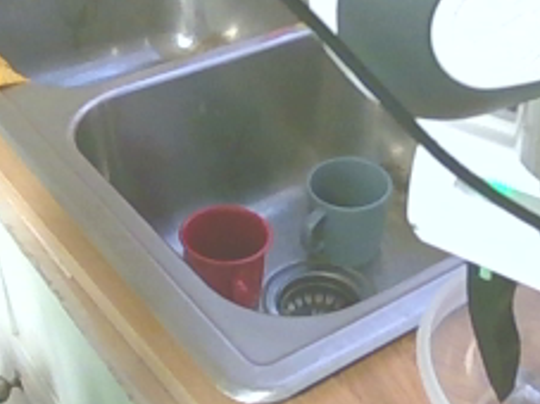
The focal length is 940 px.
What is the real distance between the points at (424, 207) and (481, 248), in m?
0.035
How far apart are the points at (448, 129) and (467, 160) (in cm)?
1.7
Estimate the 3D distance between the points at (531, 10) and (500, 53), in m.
0.016
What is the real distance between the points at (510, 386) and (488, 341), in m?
0.043
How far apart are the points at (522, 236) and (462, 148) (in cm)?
4.9
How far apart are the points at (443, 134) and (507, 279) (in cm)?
8.3
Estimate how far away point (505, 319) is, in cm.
48.3
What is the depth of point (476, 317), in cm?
49.2
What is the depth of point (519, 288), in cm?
48.3
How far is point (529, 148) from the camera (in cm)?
38.5
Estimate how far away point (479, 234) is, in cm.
45.5
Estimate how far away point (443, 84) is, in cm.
29.9
